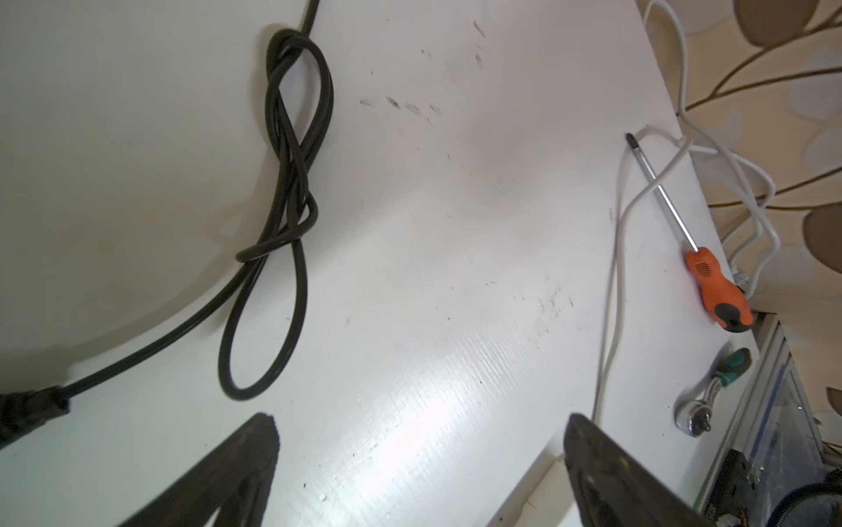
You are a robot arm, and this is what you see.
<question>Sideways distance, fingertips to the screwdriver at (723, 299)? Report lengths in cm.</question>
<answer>right 33.7 cm</answer>
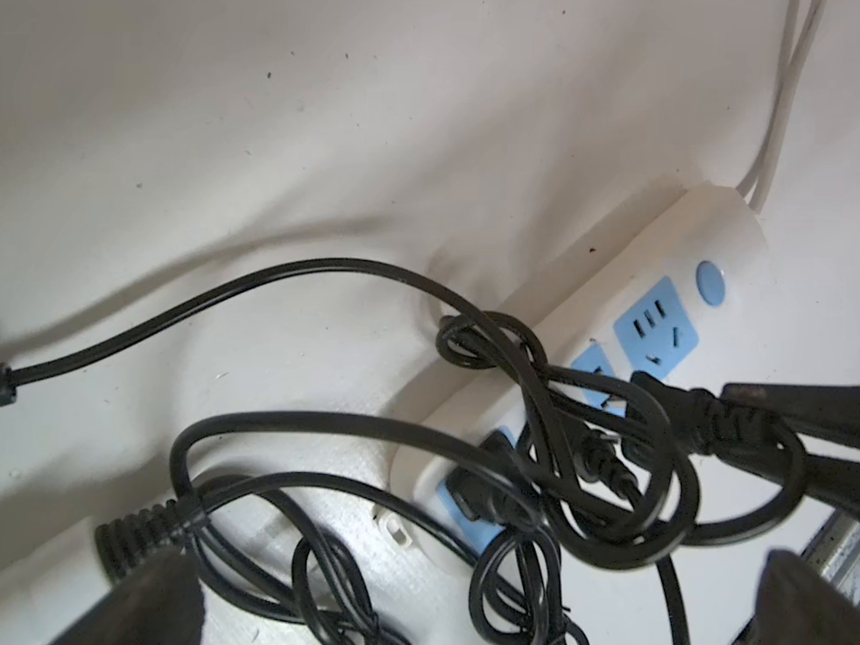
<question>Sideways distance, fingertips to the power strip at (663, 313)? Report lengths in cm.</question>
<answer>right 7.7 cm</answer>
